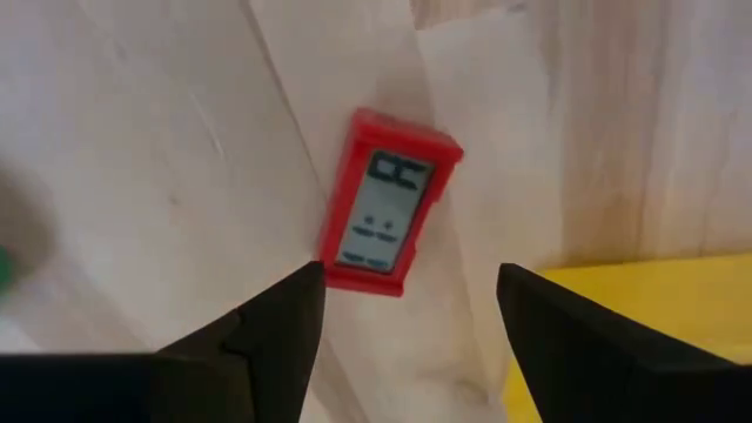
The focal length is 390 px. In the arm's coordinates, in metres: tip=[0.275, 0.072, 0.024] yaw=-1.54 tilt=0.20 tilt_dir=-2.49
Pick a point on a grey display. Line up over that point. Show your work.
Grey display: at (397, 175)
Where the gripper would land: (396, 225)
Offset right in the picture ≈ 0.000 m
Offset up in the picture ≈ 0.019 m
Picture right, in the arm's axes = (cos(yaw), sin(yaw)) = (cos(-1.54), sin(-1.54)) = (0.031, -1.000)
Picture up, in the arm's axes = (-sin(yaw), cos(yaw)) = (1.000, 0.031)
Move = offset right · picture right + offset up · picture up = 0.000 · (0.031, -1.000) + 0.019 · (1.000, 0.031) = (0.019, 0.001) m
New position = tip + move = (0.275, 0.072) + (0.019, 0.001) = (0.294, 0.073) m
Length of the move = √(0.019² + 0.001²) = 0.019 m
Lined up already (within 0.02 m)? 0.019 < 0.02, so yes
